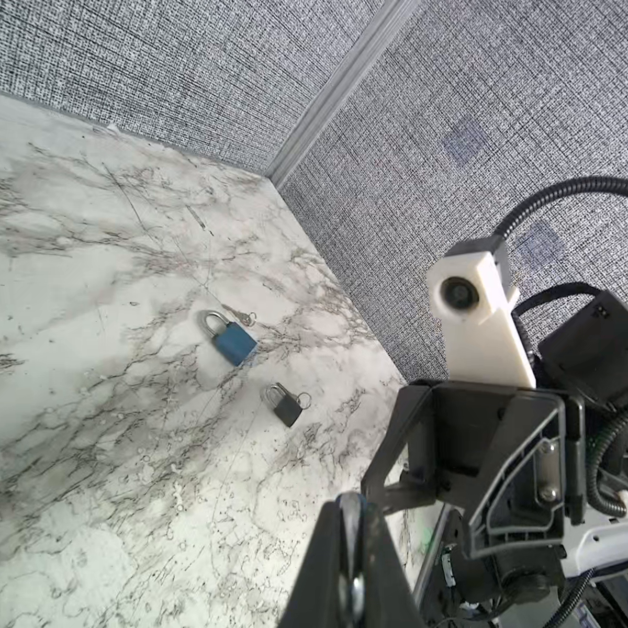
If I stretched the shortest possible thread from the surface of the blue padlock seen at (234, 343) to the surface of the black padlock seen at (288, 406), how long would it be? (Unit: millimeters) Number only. 46
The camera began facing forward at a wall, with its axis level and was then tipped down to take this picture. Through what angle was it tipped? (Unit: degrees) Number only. 30
